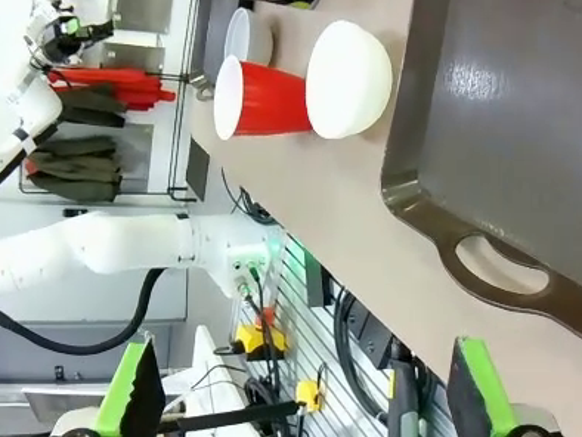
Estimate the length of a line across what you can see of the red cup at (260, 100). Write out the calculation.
Physical size ≈ 8.3 cm
Edges: (257, 64), (264, 134)
Apparent size = √((264 − 257)² + (134 − 64)²) = 70 px
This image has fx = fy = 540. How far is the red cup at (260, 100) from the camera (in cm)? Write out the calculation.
Depth = focal length × physical size / apparent size = 540 × 8.3 / 70 = 64.0 cm
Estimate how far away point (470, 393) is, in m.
0.113
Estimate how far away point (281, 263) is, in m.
1.067
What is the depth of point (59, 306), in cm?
407.2
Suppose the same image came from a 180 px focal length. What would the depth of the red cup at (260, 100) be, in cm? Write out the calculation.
Depth = focal length × physical size / apparent size = 180 × 8.3 / 70 = 21.3 cm
